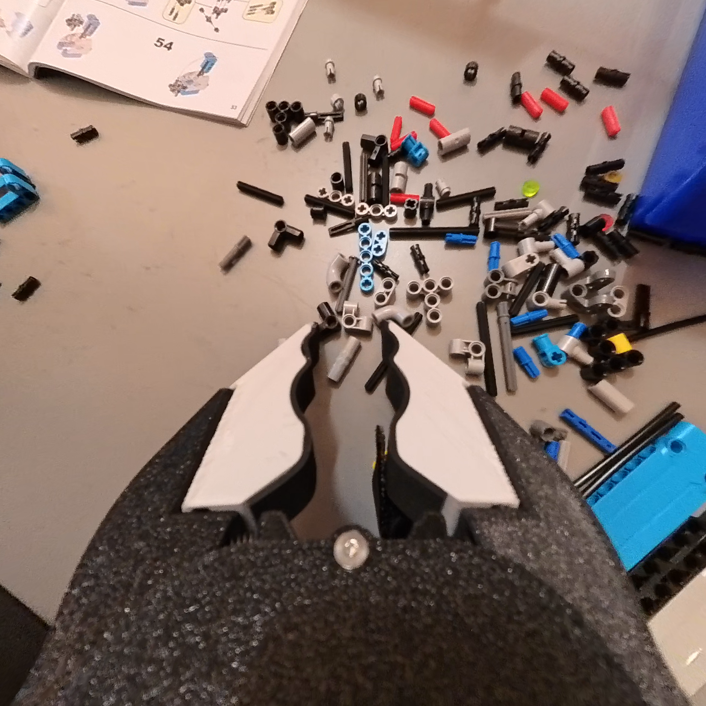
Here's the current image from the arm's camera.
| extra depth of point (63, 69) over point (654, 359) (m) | 0.069 |
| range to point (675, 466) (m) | 0.124 |
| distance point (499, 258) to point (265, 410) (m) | 0.141 |
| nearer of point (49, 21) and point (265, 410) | point (265, 410) |
